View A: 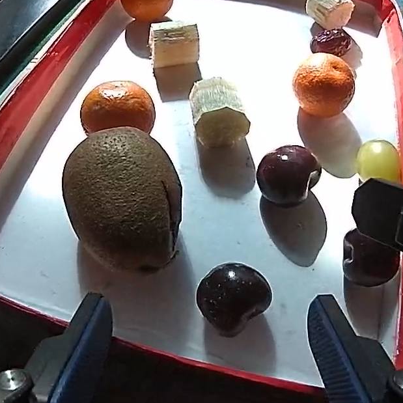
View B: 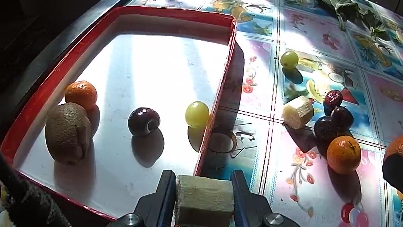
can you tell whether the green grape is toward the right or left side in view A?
right

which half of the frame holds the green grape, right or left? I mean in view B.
right

